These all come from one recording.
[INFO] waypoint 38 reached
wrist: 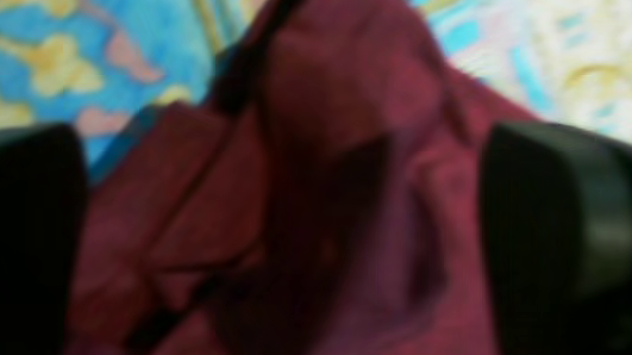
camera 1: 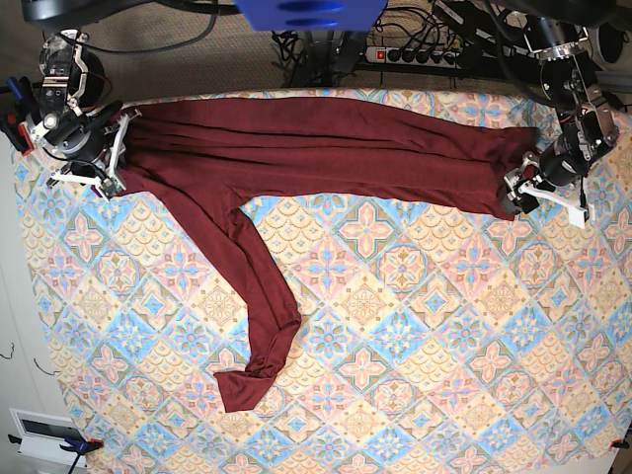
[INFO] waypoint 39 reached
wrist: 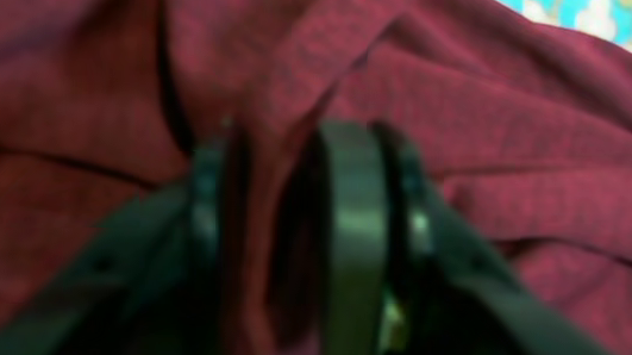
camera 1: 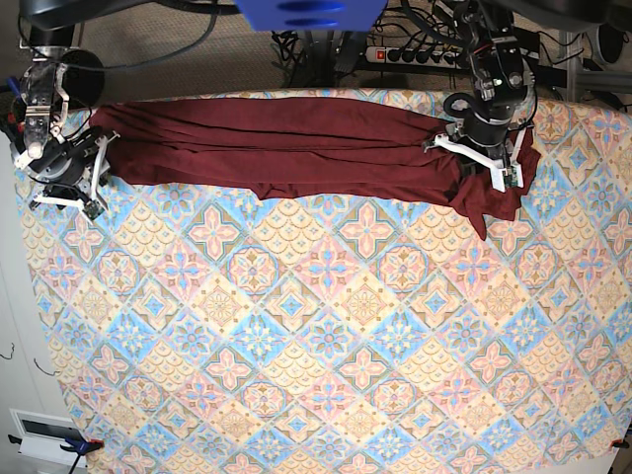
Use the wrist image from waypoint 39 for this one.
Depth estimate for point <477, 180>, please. 15.8cm
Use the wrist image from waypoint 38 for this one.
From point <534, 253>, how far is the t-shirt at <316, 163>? 5.3cm
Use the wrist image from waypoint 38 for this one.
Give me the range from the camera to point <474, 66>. 17.8cm
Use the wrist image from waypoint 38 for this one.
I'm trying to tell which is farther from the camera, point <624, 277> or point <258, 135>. point <258, 135>
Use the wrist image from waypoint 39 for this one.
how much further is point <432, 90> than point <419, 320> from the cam 7.1cm
